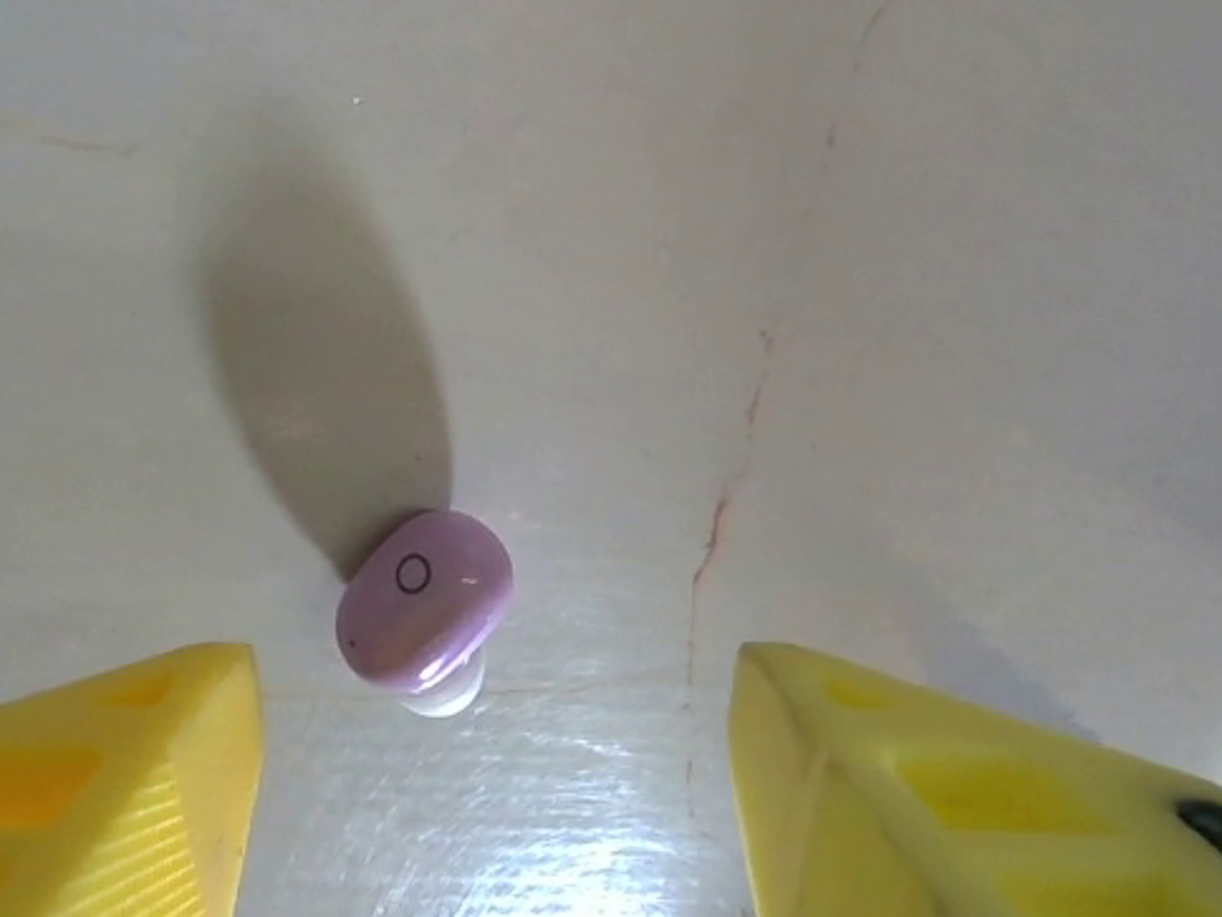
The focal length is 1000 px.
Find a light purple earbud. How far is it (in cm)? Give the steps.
Location: (430, 594)
Endpoints: (388, 689), (473, 519)
Apparent span = sqrt((473 - 388)^2 + (689 - 519)^2) = 190 px
Actual span: about 2.0 cm
Depth = focal length * actual span / apparent span = 1000 * 2.0 / 190 = 10.5 cm
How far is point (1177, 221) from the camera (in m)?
0.137
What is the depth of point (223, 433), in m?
0.103
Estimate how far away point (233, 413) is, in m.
0.103
